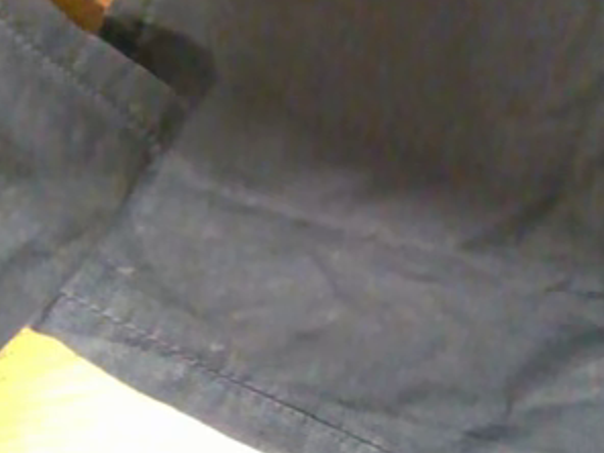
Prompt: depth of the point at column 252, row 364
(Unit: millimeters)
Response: 188mm

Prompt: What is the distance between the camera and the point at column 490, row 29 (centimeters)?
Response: 17.9cm

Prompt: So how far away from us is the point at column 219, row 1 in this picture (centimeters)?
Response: 18.6cm

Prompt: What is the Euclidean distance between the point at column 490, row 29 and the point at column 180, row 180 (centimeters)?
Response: 9.4cm

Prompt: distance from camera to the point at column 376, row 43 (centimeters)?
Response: 18.3cm

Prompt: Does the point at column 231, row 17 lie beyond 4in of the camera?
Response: Yes

